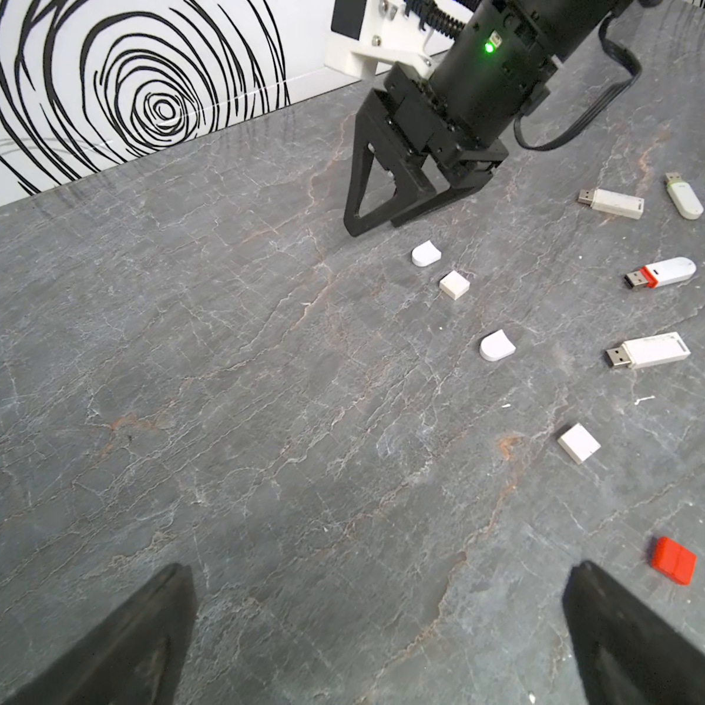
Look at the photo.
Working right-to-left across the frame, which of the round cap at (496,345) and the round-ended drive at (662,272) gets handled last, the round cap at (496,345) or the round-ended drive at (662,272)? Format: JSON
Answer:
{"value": "the round cap"}
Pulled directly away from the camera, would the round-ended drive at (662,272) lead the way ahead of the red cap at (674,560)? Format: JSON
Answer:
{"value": "yes"}
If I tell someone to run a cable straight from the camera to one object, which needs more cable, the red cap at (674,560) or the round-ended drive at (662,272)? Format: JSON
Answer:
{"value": "the round-ended drive"}
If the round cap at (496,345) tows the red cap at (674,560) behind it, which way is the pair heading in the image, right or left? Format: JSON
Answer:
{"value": "left"}
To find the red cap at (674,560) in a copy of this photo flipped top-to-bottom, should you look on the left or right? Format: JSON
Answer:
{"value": "right"}
